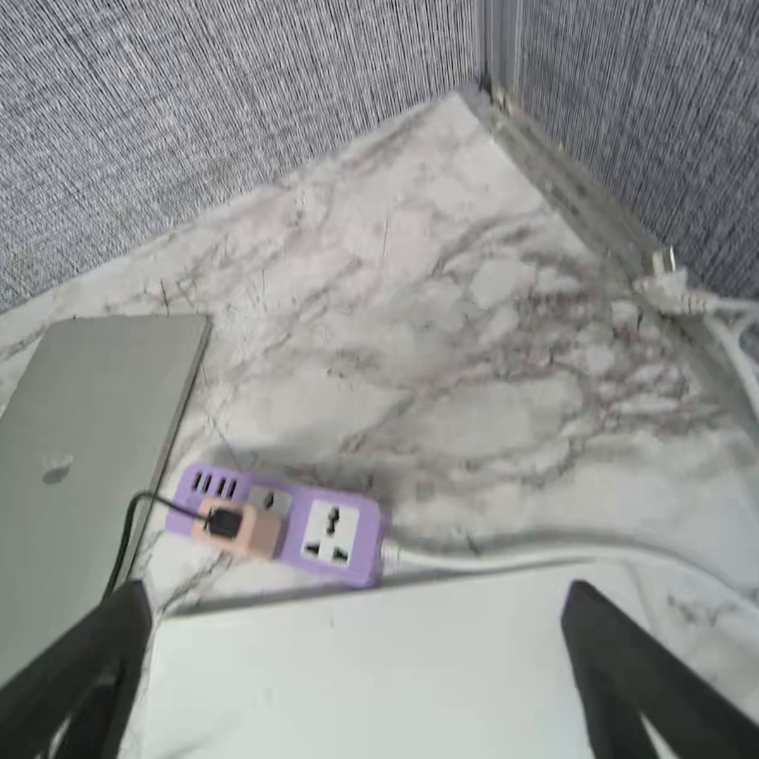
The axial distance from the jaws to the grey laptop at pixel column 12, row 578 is 17 centimetres.
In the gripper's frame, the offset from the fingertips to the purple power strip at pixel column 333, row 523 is 2 centimetres left, 12 centimetres down and 14 centimetres forward.
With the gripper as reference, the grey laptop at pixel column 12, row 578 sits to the left.
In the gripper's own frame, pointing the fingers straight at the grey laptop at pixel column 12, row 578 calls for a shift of 28 centimetres left and 21 centimetres down.
